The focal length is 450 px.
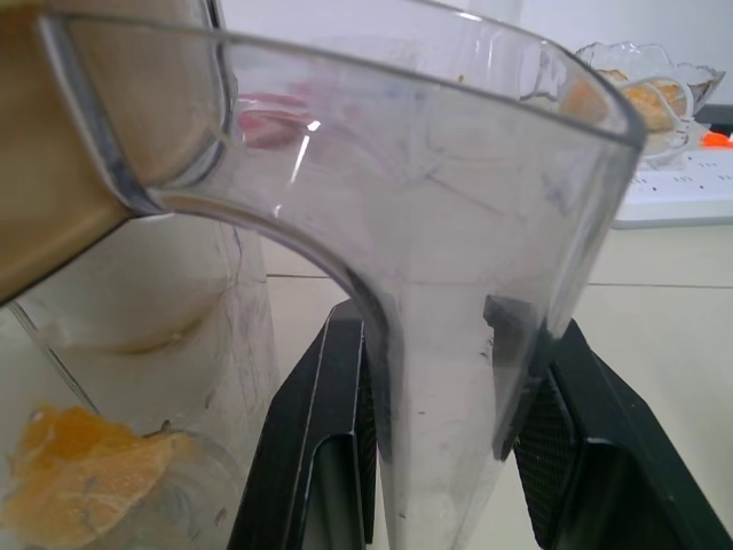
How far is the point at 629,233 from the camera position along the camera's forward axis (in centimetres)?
32.6

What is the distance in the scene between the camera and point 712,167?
15.42 inches

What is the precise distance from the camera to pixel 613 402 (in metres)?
0.06

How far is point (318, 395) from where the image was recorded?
6.4 centimetres

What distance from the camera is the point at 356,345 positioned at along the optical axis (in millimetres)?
71

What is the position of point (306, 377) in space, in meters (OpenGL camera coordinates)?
(-0.008, -0.015, -0.066)

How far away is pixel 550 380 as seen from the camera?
2.64 inches

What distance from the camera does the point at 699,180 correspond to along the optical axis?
37.3cm

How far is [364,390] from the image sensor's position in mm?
68

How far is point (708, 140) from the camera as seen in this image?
418 mm
